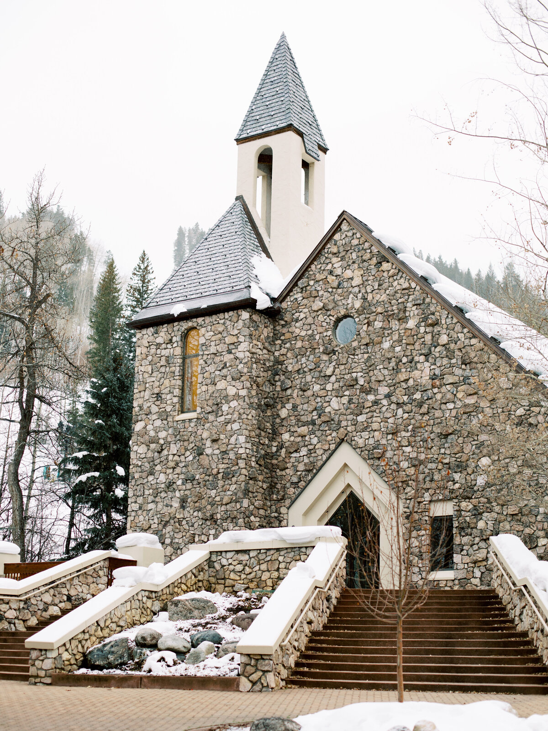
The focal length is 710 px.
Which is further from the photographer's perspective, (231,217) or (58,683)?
(231,217)

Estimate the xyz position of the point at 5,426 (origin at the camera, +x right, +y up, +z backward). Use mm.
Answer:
(-15264, -3442, -40438)

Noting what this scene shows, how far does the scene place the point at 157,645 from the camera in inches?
373

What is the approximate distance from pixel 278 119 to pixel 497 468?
11441 millimetres

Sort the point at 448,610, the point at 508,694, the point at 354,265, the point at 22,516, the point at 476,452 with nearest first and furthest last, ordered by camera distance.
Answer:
the point at 508,694 → the point at 448,610 → the point at 476,452 → the point at 354,265 → the point at 22,516

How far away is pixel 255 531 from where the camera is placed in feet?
39.5

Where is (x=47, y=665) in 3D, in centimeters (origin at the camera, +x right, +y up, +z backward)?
(-284, -377, -891)

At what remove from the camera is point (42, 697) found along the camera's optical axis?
306 inches

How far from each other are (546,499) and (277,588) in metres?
4.61

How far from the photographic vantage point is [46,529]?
27.6m

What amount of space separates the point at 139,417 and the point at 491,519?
26.7ft

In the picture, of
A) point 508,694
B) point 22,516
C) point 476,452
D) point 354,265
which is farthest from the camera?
point 22,516

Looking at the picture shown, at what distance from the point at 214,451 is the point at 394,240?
5856 mm

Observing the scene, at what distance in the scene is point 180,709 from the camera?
6.95 metres

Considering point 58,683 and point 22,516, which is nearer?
point 58,683

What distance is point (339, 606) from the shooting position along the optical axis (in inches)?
418

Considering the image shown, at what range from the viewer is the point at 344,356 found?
14914mm

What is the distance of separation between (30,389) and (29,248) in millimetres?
3942

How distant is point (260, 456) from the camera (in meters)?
15.1

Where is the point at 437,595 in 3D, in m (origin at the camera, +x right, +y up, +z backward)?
(2.54, -3.56, -11.02)

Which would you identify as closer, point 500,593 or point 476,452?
point 500,593

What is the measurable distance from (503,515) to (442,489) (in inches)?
45.7

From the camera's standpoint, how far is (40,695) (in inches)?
314
